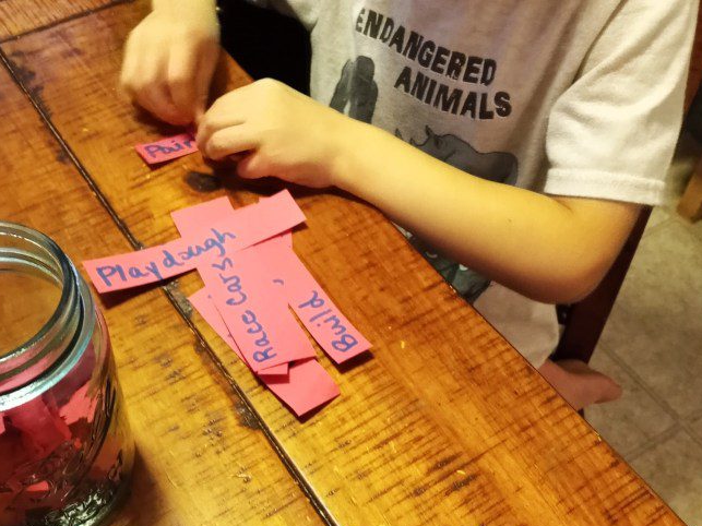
The camera sees the pink paper strip located at 195,244 at a depth of 505 mm.
The camera is separated from the spot at 418,432 by 443 mm.
Taking depth into account, the pink paper strip located at 195,244 and the spot at 418,432 are 143 mm apart.
From the viewpoint of this photo, the spot at 308,435 is 443 mm away.
From the viewpoint of this photo, the spot at 234,449 is 440 mm away.
As the crow flies, the spot at 234,449 to the spot at 620,506 is 158 mm.
